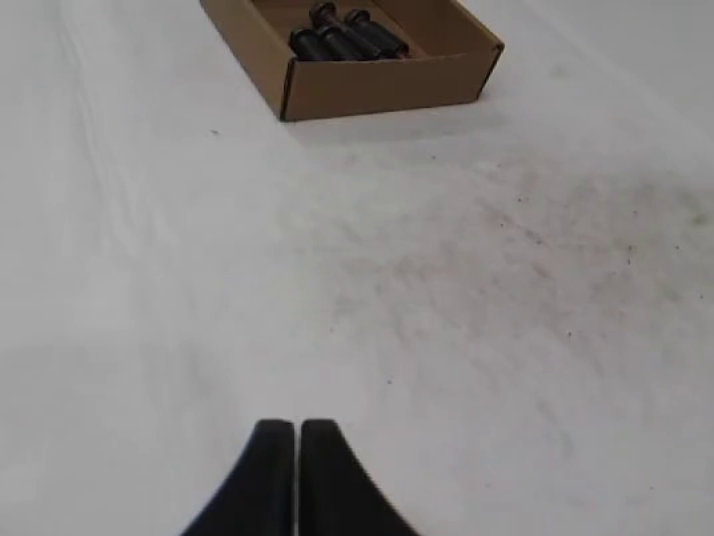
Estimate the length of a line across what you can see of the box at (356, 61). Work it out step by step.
Real span ≈ 16.4 cm
Edge pixels: (239, 61), (497, 61)
Span in pixels = 497 − 239 = 258 px
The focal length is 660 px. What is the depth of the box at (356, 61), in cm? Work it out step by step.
Depth = focal length × real span ÷ span in pixels = 660 × 16.4 ÷ 258 = 42.0 cm
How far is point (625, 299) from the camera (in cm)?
33.4
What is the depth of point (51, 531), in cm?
20.5
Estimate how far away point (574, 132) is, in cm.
44.4
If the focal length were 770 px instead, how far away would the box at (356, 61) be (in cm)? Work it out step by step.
Depth = focal length × real span ÷ span in pixels = 770 × 16.4 ÷ 258 = 48.9 cm
